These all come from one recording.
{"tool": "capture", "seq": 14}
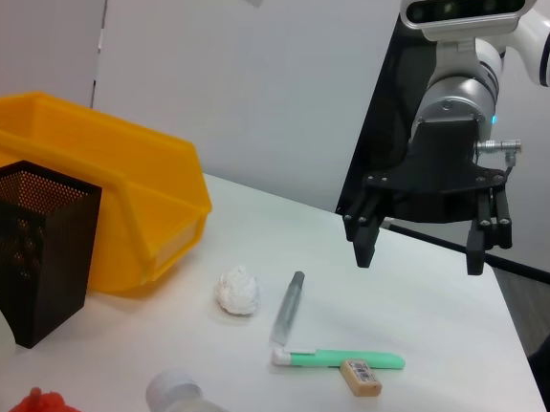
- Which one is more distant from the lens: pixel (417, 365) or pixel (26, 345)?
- pixel (417, 365)
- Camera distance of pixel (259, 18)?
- 821 millimeters
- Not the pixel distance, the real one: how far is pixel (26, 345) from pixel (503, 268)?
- 2911 millimeters
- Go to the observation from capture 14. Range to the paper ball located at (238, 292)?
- 524 millimeters
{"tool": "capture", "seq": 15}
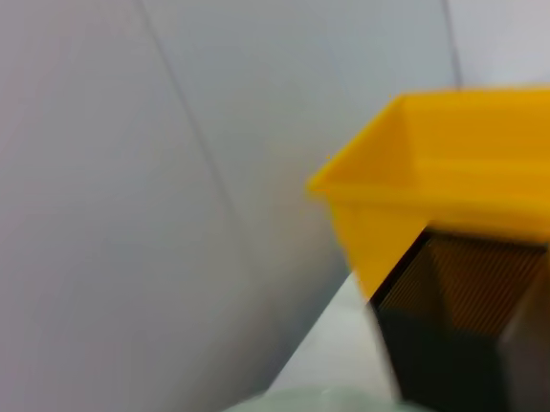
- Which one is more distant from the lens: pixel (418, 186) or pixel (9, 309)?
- pixel (418, 186)
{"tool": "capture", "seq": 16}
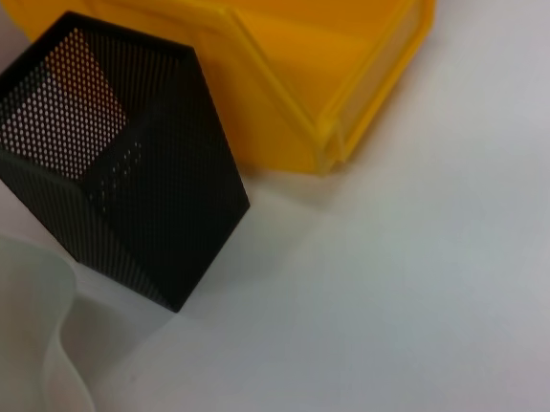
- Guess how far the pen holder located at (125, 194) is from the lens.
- 219 millimeters
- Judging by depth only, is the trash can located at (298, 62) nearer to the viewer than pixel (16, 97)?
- no
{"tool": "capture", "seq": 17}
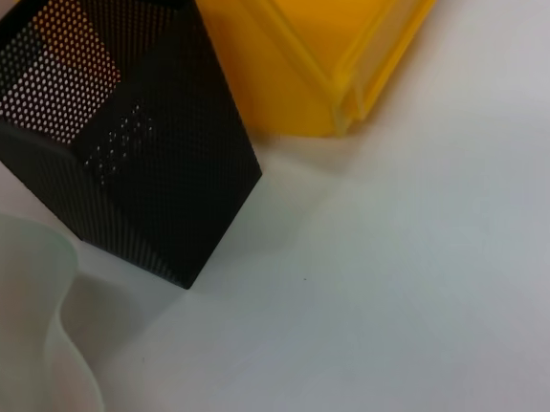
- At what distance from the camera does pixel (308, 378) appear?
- 232 millimeters
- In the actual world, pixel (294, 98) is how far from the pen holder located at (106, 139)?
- 98 millimeters
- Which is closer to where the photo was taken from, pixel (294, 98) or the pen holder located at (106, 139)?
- the pen holder located at (106, 139)
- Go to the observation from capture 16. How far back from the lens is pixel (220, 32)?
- 231 millimeters
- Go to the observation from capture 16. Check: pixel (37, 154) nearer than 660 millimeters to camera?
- yes
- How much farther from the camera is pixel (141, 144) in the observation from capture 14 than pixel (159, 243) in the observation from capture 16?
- 338 millimeters
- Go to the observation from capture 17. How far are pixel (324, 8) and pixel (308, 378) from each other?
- 216 millimeters
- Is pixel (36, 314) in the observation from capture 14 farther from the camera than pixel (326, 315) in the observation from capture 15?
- no
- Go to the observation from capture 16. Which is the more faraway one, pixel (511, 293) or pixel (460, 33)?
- pixel (460, 33)
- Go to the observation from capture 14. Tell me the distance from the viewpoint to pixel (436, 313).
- 641 millimeters
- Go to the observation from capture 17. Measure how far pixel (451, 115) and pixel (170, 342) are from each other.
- 171 millimeters
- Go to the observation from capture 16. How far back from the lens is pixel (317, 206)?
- 306 millimeters
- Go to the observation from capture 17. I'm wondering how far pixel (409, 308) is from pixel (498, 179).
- 74 millimeters
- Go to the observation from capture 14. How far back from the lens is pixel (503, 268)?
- 2998 millimeters
